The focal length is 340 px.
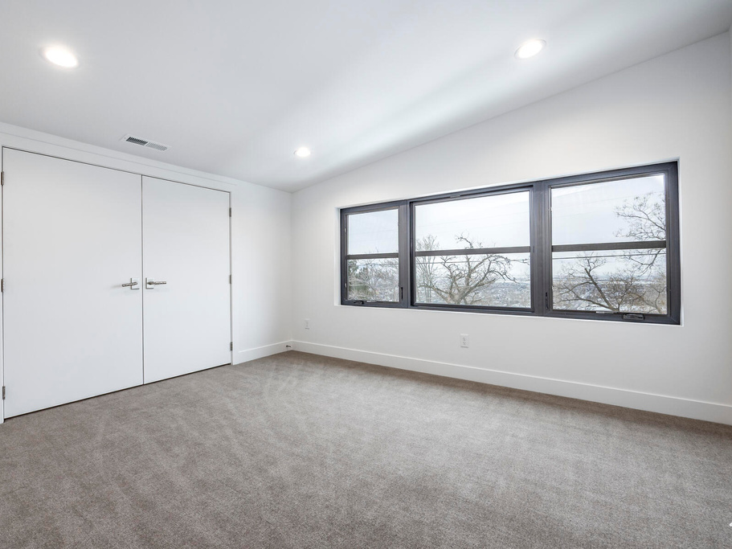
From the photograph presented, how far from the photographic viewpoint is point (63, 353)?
2.89 metres

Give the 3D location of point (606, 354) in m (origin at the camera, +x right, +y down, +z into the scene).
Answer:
(2.02, 0.68, 2.99)

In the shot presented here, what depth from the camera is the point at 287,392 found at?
3235 millimetres

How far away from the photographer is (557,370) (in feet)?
10.5

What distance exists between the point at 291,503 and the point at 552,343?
104 inches

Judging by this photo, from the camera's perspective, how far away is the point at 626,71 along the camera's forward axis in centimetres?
290

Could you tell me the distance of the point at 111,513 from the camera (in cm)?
159

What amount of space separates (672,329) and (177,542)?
11.5ft

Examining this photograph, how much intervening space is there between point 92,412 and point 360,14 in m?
3.52

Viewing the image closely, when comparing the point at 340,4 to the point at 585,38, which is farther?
the point at 585,38

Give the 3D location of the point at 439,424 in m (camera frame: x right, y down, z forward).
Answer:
(0.54, 1.12, 2.59)

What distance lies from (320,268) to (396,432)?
2.78m

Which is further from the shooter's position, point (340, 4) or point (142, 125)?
point (142, 125)

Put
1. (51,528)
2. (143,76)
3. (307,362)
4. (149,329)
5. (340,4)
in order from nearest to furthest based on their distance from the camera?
(51,528)
(340,4)
(143,76)
(149,329)
(307,362)

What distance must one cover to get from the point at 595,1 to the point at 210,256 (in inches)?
159

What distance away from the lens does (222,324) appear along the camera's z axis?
4165 mm

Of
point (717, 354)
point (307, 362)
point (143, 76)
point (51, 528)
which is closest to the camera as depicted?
point (51, 528)

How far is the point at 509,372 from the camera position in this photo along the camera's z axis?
3.42 meters

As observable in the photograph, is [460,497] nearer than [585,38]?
Yes

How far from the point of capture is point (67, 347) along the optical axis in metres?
2.91

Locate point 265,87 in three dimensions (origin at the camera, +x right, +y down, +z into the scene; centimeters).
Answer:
(-75, -138, 251)

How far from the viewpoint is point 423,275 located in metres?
4.13

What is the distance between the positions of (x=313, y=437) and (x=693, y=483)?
2140mm
